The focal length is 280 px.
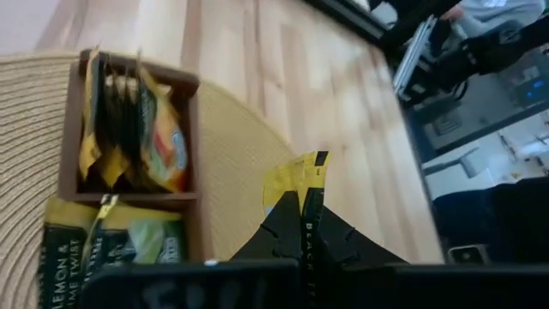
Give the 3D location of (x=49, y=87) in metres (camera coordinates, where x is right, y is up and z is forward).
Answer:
(-0.161, 0.050, 0.195)

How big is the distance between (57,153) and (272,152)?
0.588 ft

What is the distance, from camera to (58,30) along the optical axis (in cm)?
21.4

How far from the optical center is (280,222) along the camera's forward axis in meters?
0.079

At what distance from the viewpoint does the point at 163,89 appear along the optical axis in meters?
0.186

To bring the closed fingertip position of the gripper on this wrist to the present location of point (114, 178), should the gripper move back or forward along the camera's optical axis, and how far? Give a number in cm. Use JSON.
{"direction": "forward", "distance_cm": 2.7}

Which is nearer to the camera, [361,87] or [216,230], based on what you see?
[216,230]

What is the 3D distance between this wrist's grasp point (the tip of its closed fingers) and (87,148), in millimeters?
101

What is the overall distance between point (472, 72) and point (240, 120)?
66.4 centimetres

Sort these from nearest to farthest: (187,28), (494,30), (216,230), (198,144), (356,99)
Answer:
(198,144) → (216,230) → (187,28) → (356,99) → (494,30)

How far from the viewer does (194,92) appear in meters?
0.199

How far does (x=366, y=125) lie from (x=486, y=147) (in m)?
1.341

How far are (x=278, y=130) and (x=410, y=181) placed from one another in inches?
10.16

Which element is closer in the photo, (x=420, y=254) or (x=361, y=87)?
(x=420, y=254)

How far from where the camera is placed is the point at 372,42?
566mm

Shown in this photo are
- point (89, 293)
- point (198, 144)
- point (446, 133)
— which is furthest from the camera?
point (446, 133)

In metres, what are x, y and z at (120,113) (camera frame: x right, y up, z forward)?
(-0.077, 0.021, 0.136)

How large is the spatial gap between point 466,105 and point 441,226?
4.386 ft

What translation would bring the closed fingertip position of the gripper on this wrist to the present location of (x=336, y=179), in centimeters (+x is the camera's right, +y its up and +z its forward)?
(6.3, -0.9, 23.0)

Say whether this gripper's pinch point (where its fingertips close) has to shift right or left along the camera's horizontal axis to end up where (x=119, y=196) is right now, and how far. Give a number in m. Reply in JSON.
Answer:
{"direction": "left", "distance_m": 0.088}

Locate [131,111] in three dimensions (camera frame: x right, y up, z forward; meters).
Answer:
(-0.074, 0.023, 0.140)

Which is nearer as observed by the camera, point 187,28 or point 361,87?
point 187,28

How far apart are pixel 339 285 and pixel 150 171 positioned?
116 mm

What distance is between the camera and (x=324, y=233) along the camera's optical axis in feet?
0.241

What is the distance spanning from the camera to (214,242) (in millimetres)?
221

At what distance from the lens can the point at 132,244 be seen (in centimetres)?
13.6

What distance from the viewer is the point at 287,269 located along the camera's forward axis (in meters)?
0.037
